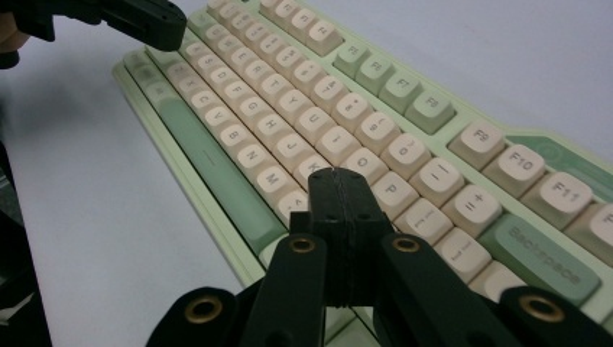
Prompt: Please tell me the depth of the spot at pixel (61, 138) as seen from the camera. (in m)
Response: 0.235 m.

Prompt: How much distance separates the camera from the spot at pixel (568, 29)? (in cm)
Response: 20.7 cm.

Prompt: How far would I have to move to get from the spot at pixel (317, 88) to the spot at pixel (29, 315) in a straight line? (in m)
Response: 0.308 m.

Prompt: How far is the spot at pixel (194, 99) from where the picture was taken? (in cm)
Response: 19.6 cm.

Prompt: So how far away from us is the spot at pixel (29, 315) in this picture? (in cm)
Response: 26.6 cm.

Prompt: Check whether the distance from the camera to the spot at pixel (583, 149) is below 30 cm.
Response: Yes.

